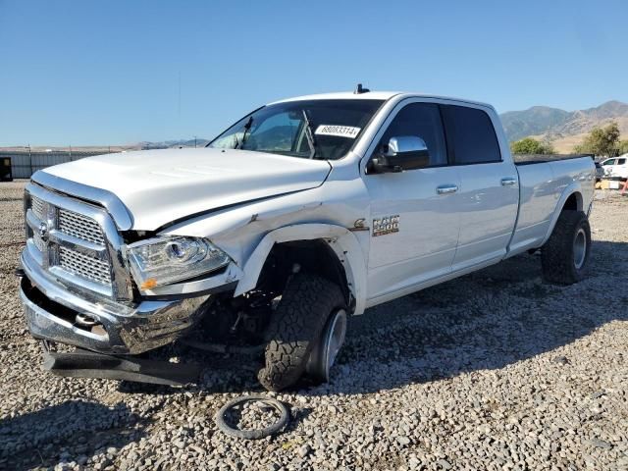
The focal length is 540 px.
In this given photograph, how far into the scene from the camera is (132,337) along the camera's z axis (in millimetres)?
2658

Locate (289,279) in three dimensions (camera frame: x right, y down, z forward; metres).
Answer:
(-0.15, 0.27, 3.31)

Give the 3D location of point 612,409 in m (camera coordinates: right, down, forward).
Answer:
(1.81, 1.06, 3.25)

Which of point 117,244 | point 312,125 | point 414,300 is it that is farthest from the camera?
point 414,300

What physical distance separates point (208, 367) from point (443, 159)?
8.00 feet

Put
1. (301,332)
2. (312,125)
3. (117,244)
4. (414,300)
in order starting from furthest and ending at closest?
(414,300), (312,125), (301,332), (117,244)

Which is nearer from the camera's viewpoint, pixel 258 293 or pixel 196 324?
pixel 196 324

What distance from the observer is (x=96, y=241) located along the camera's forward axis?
270 centimetres

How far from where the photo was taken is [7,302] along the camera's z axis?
4980 mm

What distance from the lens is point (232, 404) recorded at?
307 cm

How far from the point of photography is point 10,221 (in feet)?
34.2

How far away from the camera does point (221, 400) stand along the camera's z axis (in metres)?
3.19

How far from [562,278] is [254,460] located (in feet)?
15.8

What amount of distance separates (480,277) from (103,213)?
5085mm

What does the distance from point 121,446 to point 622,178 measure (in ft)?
86.1

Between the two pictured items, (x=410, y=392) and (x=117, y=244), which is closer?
(x=117, y=244)

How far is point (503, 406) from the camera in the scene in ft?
10.6

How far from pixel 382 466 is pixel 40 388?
6.96 ft

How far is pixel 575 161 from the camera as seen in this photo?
6.56 metres

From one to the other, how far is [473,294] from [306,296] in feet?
10.3

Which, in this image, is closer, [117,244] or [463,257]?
[117,244]

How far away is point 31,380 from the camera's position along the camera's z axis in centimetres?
339

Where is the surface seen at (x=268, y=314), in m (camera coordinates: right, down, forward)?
(-0.28, 0.48, 3.28)
